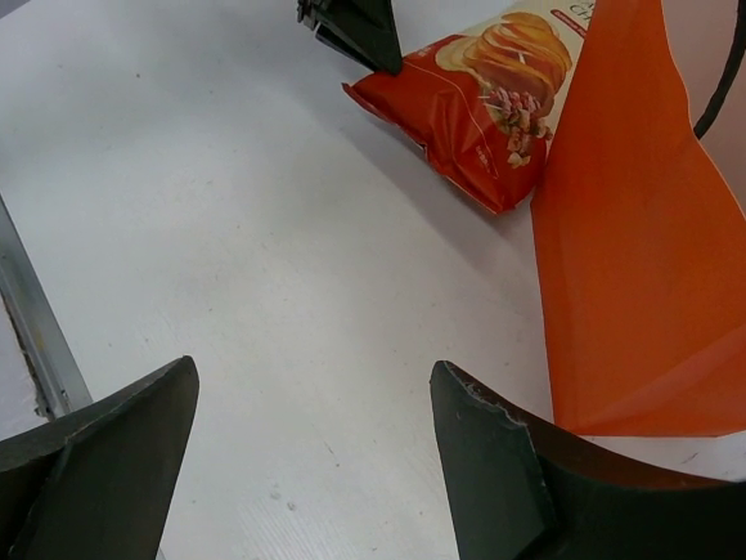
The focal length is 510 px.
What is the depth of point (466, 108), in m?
0.39
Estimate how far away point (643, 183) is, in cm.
22.2
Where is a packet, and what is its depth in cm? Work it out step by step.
Location: (479, 97)
Opposite edges: (463, 32), (534, 183)
Span in pixels = √((534 − 463)² + (183 − 32)²) = 167 px
True span ≈ 13.6 cm
Depth = focal length × true span ÷ span in pixels = 510 × 13.6 ÷ 167 = 41.5 cm
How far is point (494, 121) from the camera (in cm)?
39.2
